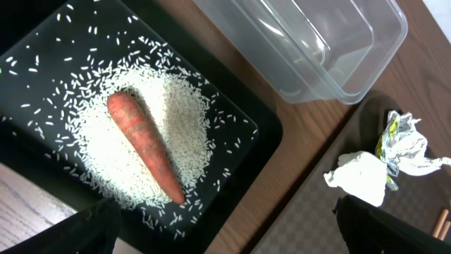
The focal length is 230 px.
range to the black tray at <22, 147>	21 cm
L/R of the black tray at <22, 147> w.r.t. gripper	left
